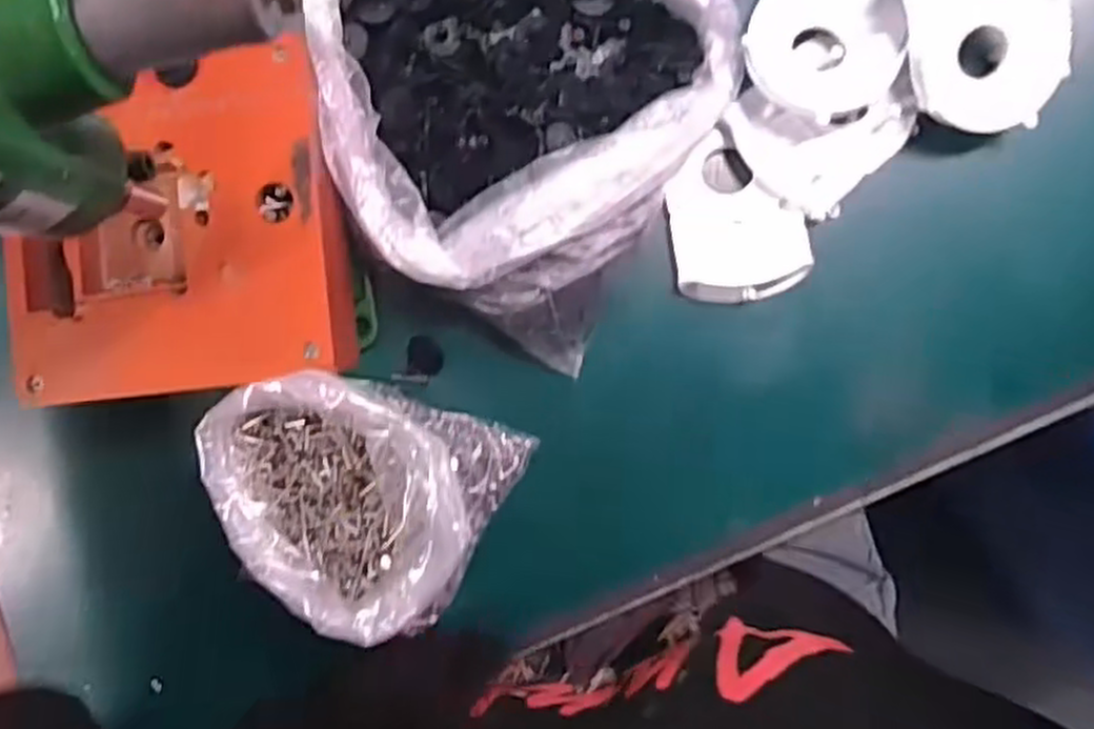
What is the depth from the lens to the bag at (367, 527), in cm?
37.6
